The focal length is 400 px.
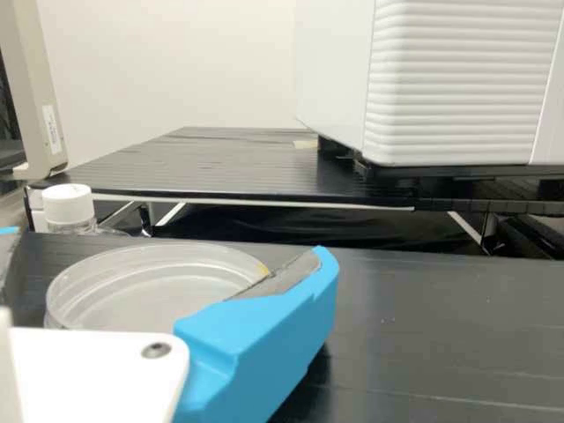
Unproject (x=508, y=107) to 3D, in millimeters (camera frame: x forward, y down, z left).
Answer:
(303, -78, -172)

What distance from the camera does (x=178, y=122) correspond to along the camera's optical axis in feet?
3.29

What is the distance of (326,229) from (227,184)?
1.077 feet

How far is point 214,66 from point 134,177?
0.58 m

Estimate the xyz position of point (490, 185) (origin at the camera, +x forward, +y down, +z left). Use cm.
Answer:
(40.6, -2.6, -21.2)

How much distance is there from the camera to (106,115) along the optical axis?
1.01 m

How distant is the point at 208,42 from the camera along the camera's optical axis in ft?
3.07

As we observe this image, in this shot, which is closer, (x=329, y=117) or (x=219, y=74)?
(x=329, y=117)

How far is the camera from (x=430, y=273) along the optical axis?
238 millimetres

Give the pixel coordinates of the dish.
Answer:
(154,292)

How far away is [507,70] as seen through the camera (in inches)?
11.55

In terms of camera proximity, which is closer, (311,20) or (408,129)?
(408,129)

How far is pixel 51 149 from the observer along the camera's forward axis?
17.37 inches

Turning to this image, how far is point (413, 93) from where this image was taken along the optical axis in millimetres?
297

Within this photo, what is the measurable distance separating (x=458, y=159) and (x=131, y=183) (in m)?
0.32

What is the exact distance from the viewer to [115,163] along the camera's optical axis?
52.7cm

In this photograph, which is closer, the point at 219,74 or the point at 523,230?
the point at 523,230

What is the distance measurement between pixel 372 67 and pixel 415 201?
0.13 m
